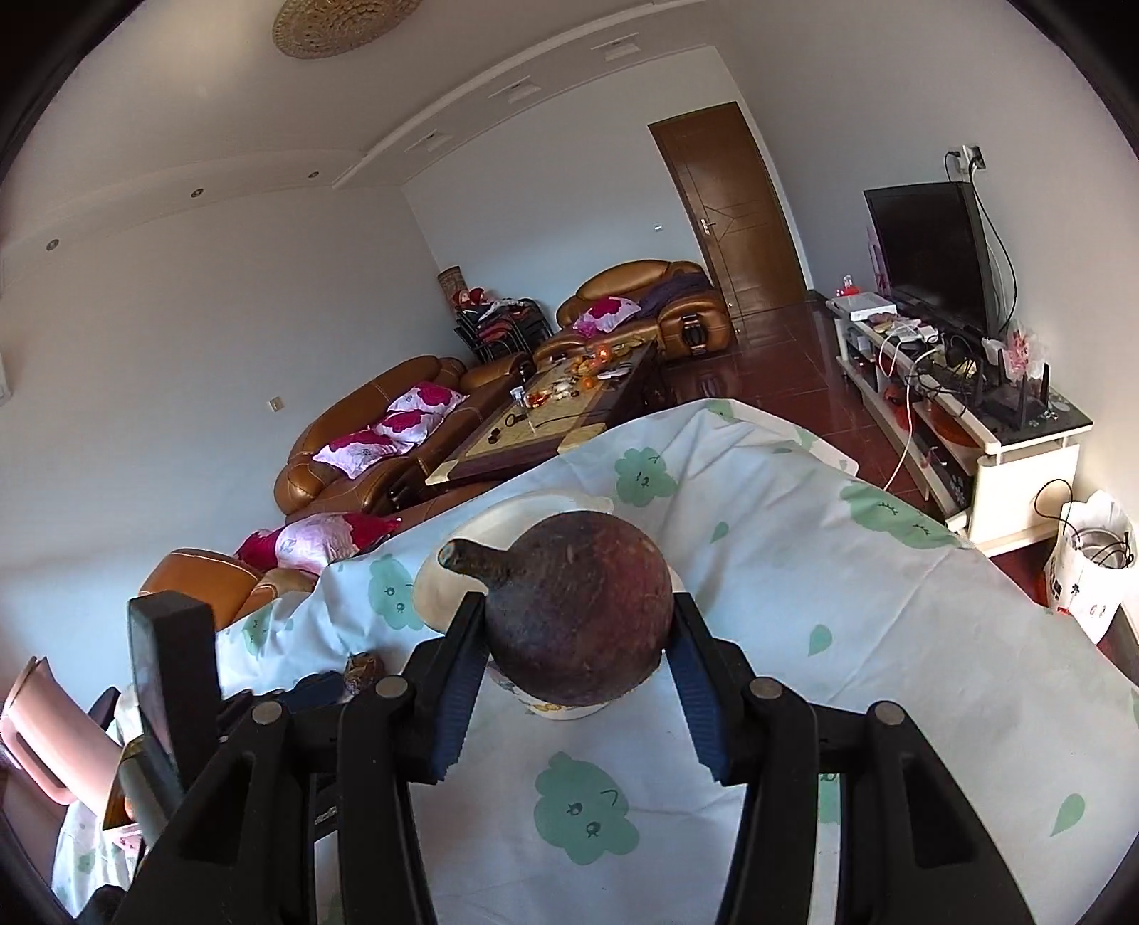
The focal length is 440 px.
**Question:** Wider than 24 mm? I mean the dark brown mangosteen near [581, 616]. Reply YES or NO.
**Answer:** YES

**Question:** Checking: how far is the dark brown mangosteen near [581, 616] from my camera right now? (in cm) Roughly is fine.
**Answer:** 9

